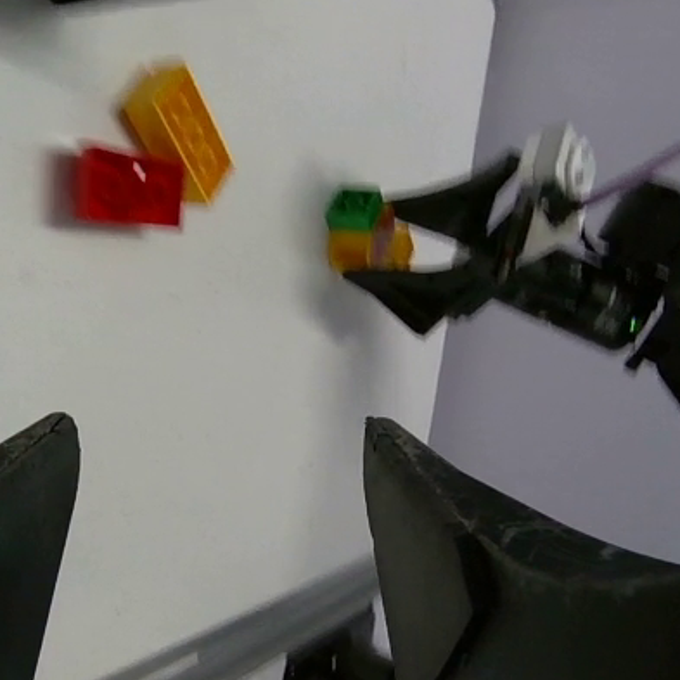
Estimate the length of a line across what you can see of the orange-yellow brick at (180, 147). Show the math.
True size ~ 6.8 cm
Edges: (143, 73), (208, 203)
Apparent size = sqrt((208 - 143)**2 + (203 - 73)**2) = 145 px
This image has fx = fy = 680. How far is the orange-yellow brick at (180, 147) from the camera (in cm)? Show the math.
Distance from the camera = focal length * true size / apparent size = 680 * 6.8 / 145 = 31.9 cm
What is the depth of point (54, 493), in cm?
13.1
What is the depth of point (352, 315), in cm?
58.6
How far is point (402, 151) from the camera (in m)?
0.633
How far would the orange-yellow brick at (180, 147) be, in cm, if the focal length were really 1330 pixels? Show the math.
Distance from the camera = focal length * true size / apparent size = 1330 * 6.8 / 145 = 62.4 cm
